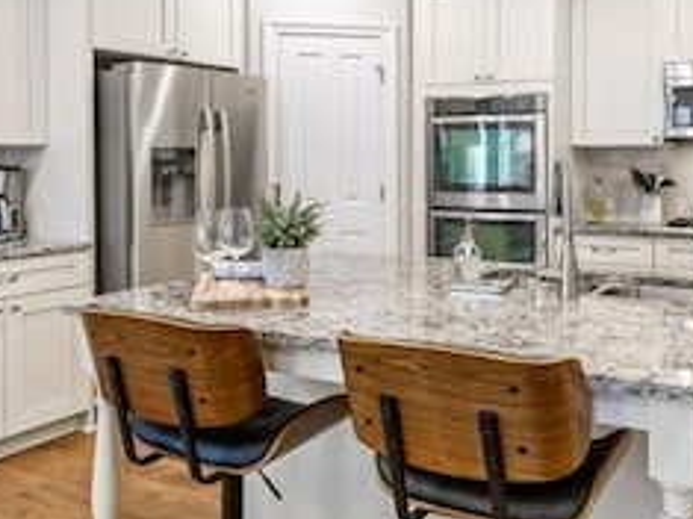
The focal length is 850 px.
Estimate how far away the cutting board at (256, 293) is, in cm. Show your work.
Endpoints: (190, 292), (308, 292)
Physical span ~ 31.6 cm
Span in pixels = 308 - 190 = 118 px
Depth = focal length * physical span / span in pixels = 850 * 31.6 / 118 = 227.6 cm
